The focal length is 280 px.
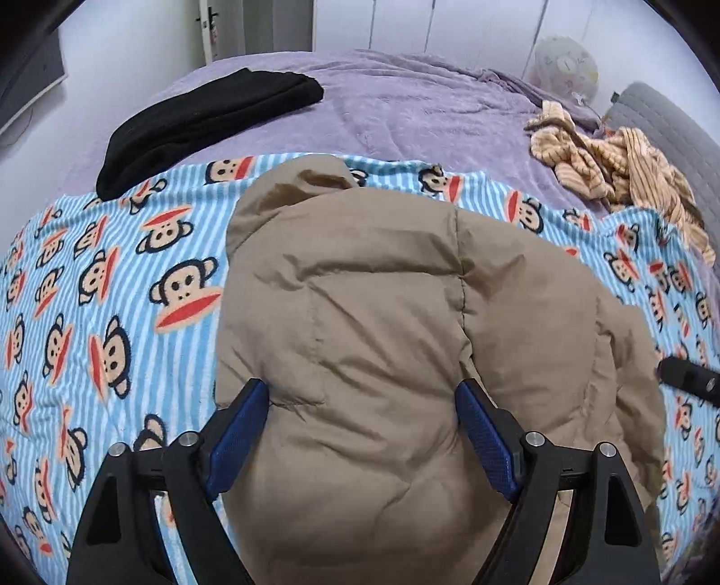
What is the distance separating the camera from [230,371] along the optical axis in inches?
4.50

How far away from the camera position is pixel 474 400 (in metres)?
0.095

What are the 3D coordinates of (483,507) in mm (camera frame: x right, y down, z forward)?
(53, 88, 89)

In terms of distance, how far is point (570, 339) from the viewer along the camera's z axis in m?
0.105

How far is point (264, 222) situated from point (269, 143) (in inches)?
12.54

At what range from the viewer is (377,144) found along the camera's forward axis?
38.2 cm

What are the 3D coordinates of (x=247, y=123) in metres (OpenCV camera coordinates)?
(-0.207, -0.332, 0.392)

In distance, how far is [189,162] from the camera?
13.60 inches

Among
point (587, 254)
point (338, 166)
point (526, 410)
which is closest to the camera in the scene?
point (526, 410)

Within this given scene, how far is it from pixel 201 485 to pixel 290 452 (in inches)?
1.75

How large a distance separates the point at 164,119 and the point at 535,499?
2.025 ft

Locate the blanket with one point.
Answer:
(113, 293)

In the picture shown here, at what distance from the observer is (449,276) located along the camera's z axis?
12.6 centimetres

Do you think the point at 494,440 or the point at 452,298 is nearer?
the point at 494,440

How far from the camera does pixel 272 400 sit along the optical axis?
4.19 inches

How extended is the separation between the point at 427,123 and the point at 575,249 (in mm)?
372

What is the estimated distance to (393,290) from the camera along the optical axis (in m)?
0.118

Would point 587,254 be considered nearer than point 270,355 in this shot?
No
